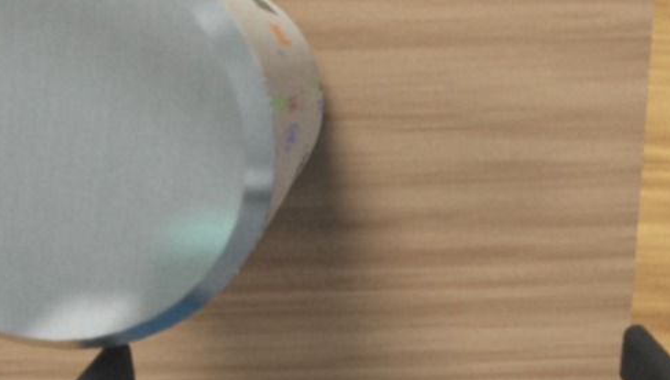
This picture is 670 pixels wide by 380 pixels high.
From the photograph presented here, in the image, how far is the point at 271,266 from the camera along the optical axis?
220 millimetres

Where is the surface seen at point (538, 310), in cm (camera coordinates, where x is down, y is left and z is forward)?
(4.4, -7.5, 21.7)

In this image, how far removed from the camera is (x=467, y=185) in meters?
0.209

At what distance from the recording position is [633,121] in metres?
0.201

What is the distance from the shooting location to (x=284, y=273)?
22.0cm

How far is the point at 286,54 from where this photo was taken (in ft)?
0.453

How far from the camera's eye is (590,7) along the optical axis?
7.63 inches

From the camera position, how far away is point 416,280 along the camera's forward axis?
0.218 meters

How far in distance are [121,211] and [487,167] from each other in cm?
13.7

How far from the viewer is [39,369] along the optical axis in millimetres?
234

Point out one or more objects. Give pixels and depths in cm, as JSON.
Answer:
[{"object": "can", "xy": [57, 120], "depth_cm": 10.0}]

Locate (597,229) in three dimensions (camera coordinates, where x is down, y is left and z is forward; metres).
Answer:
(0.014, -0.094, 0.209)
